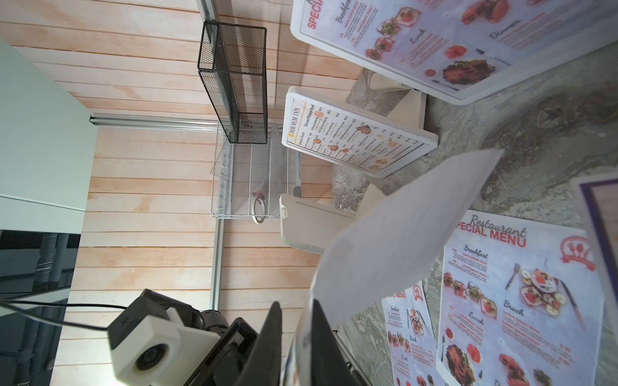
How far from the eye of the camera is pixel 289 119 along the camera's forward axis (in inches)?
13.78

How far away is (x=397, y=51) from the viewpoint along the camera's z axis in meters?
0.218

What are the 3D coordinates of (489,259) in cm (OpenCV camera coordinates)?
(20.5, 6.9, 22.9)

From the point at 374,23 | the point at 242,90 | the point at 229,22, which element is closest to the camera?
the point at 374,23

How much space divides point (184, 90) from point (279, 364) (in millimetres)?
867

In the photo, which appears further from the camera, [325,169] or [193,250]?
[325,169]

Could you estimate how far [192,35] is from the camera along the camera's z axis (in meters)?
0.565

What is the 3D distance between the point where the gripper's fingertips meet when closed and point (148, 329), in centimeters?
11.2

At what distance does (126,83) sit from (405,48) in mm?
870

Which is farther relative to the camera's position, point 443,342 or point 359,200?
point 359,200

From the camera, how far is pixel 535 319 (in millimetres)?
189

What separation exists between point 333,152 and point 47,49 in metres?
0.844

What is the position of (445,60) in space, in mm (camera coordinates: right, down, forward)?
(146, -119, 210)

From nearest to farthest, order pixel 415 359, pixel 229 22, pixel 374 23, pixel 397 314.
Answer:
pixel 374 23
pixel 415 359
pixel 397 314
pixel 229 22

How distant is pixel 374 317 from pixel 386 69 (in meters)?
0.473

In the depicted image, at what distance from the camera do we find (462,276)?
26.1 centimetres

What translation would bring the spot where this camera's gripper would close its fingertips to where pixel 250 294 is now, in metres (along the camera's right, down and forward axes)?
(-0.169, 0.303, 0.693)

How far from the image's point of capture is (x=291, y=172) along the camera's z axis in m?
0.785

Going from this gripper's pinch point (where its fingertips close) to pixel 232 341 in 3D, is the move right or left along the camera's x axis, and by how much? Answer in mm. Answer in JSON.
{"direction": "left", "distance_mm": 54}

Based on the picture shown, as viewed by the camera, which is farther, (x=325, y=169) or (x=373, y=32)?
(x=325, y=169)

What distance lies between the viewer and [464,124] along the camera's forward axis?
26.2 centimetres

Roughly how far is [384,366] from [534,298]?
1.154 feet

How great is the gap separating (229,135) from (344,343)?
725 mm

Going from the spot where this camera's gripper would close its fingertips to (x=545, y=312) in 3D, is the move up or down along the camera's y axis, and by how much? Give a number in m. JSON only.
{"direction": "down", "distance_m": 0.046}

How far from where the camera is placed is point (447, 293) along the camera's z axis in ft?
0.930

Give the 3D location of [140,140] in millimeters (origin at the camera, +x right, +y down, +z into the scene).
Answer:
(-635, -189, 879)

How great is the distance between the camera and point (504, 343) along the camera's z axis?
0.214 m
